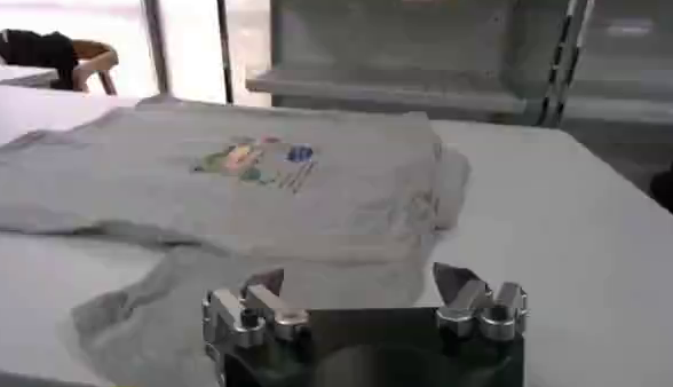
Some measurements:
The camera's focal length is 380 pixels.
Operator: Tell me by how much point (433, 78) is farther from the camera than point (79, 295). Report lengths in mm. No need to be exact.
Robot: 1108 mm.
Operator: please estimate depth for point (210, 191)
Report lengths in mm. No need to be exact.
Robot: 420 mm.
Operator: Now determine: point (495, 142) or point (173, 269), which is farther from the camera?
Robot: Point (495, 142).
